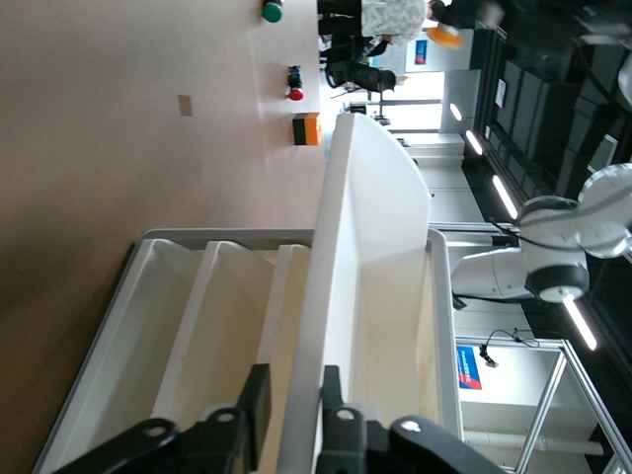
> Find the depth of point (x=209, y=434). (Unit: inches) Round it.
4 inches
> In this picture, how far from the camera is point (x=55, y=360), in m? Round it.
0.28 meters
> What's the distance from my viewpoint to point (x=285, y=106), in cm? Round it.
94 centimeters
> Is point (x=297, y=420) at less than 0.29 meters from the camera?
yes
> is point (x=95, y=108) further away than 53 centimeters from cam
no
